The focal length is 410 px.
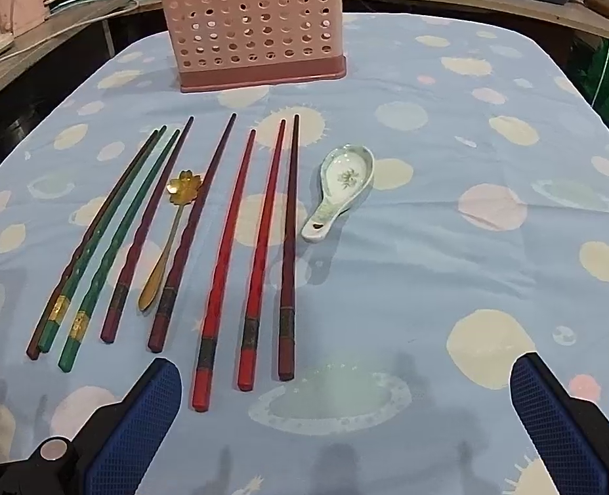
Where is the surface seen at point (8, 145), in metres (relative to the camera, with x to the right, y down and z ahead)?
(-0.564, -0.188, 0.598)

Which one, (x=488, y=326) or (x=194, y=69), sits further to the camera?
(x=194, y=69)

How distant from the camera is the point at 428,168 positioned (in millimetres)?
287

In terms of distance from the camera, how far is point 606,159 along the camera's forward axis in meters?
0.287

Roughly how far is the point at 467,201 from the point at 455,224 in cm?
2.5

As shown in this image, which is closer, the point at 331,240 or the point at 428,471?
the point at 428,471

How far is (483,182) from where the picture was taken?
10.65 inches

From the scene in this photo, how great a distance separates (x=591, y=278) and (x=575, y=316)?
0.115 feet

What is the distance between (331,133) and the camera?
33.0 centimetres

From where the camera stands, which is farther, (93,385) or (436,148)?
(436,148)

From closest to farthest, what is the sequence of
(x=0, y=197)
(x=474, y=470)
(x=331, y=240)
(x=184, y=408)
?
(x=474, y=470) < (x=184, y=408) < (x=331, y=240) < (x=0, y=197)

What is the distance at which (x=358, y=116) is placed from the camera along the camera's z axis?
1.128 ft

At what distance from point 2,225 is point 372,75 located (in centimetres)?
40.1

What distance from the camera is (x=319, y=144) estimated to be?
321 mm

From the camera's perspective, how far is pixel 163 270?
248 millimetres

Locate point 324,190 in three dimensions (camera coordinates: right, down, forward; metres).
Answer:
(0.013, -0.039, 0.273)

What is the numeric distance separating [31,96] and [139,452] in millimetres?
825

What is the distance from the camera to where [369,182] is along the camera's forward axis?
11.07 inches

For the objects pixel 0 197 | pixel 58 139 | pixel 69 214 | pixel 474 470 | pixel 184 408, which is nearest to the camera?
pixel 474 470

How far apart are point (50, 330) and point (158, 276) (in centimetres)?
8.4

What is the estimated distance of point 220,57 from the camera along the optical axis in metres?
0.389

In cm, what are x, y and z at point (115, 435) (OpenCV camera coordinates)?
(-4.4, 4.2, 7.8)

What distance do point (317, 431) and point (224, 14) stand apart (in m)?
0.372
